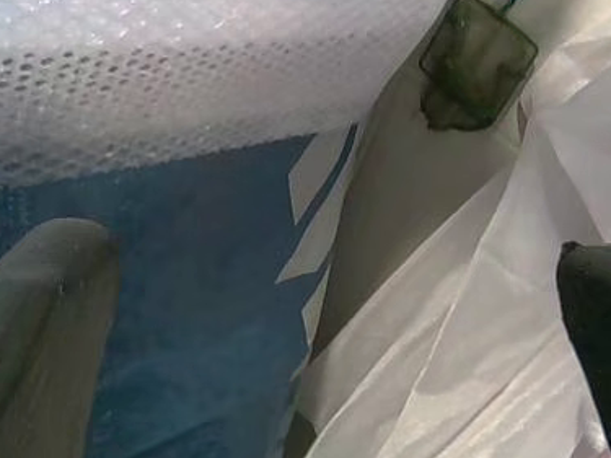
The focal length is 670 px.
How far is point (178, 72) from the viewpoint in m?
0.306

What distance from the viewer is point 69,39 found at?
0.254 metres

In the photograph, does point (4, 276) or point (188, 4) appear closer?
point (4, 276)

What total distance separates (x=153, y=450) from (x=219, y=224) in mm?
174

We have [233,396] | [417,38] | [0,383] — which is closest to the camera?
[0,383]

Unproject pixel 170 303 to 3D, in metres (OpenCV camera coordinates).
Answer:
(-0.085, 0.047, 0.412)

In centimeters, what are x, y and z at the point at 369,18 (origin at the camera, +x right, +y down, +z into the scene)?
(3.3, -11.0, 34.2)

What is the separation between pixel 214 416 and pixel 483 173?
0.271 m

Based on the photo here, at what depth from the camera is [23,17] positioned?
0.772 ft

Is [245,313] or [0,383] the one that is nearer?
[0,383]

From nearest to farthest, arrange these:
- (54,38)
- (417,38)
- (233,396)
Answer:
(54,38)
(417,38)
(233,396)

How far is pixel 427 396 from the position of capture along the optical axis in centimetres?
51.8

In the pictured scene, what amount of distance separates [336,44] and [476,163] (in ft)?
0.647

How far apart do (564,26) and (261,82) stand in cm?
22.2

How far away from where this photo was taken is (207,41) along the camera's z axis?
0.995 feet

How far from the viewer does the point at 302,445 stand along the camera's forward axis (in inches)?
27.13

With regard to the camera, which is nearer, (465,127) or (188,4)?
(188,4)

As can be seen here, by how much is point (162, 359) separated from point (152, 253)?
0.087 m

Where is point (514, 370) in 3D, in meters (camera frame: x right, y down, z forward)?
(0.140, 0.095, 0.458)

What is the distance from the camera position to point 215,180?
1.283ft

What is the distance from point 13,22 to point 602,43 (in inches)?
13.34

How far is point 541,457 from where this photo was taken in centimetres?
45.1

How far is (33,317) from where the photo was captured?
68 millimetres
